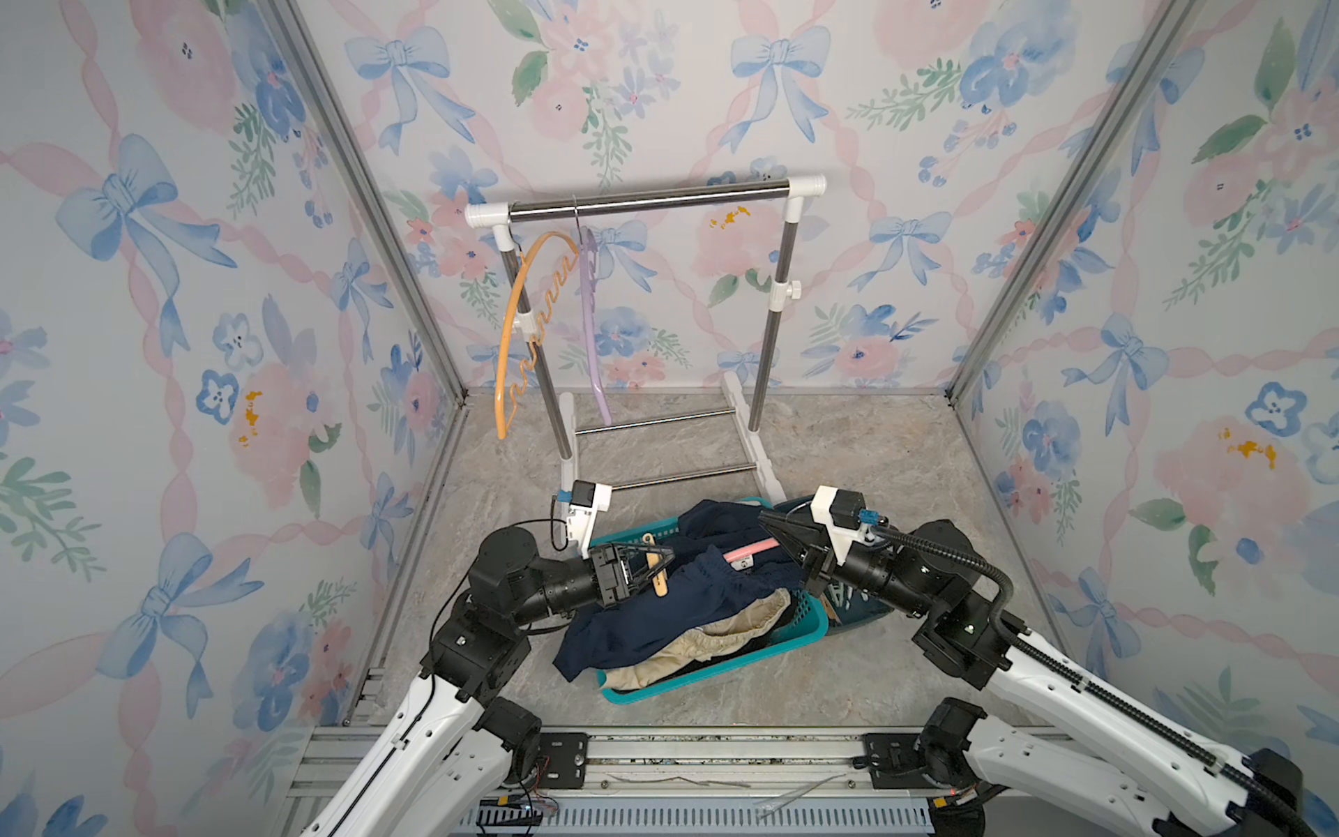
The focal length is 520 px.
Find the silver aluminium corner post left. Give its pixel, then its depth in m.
(402, 257), 0.978 m
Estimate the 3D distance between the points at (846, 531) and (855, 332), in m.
0.736
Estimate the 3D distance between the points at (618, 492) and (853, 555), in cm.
56.2
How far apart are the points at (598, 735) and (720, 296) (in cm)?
83.2
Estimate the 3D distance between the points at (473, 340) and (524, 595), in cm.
79.4
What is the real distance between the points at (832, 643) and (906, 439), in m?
0.512
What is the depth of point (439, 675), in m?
0.504
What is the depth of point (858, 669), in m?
0.846
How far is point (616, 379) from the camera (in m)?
1.246
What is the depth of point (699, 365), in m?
1.219
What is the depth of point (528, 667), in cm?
84.5
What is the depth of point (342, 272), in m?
0.851
